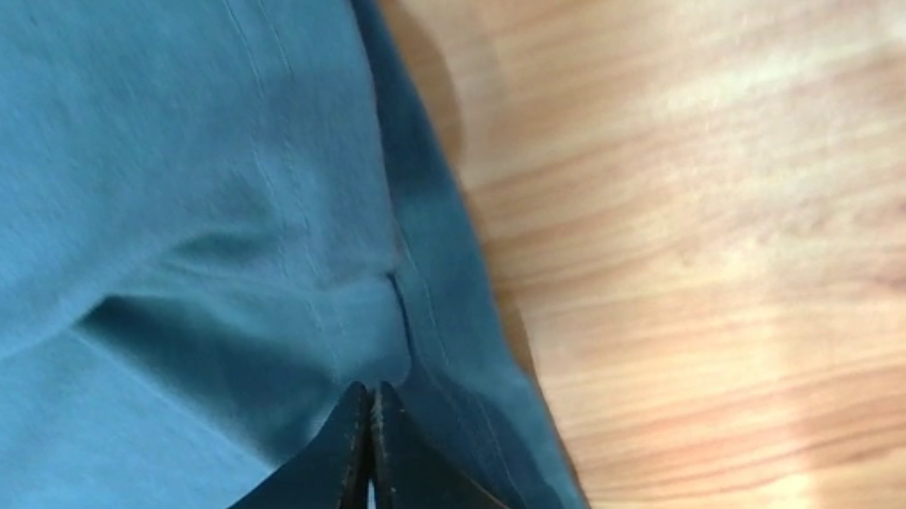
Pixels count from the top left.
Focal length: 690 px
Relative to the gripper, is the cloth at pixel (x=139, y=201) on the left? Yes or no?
Yes.
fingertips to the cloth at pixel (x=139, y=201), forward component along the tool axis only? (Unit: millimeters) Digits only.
24
